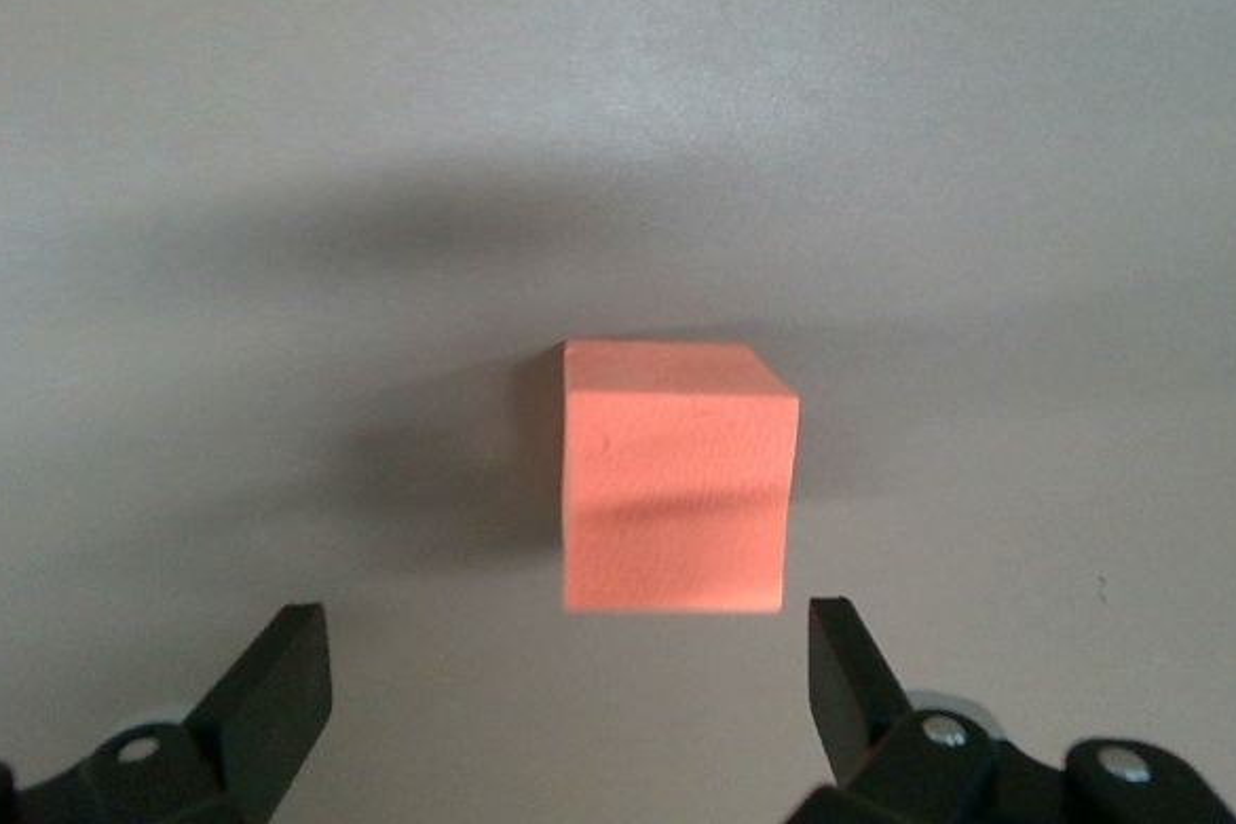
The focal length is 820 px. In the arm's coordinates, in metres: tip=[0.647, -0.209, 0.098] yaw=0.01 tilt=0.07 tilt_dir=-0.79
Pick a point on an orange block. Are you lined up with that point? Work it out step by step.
Orange block: pixel (679, 476)
Spot straight below the gripper: (571, 517)
Offset right in the picture ≈ 0.028 m
Offset up in the picture ≈ 0.010 m
Picture right, in the arm's axes = (cos(yaw), sin(yaw)) = (cos(0.01), sin(0.01)) = (1.000, 0.010)
Picture up, in the arm's axes = (-sin(yaw), cos(yaw)) = (-0.010, 1.000)
Move = offset right * picture right + offset up * picture up = 0.028 * (1.000, 0.010) + 0.010 * (-0.010, 1.000) = (0.028, 0.010) m
Goal = tip + move = (0.647, -0.209) + (0.028, 0.010) = (0.675, -0.199) m
Distance to move = sqrt(0.028^2 + 0.010^2) = 0.030 m
Lined up (within 0.02 m)? 0.030 >= 0.02, so no
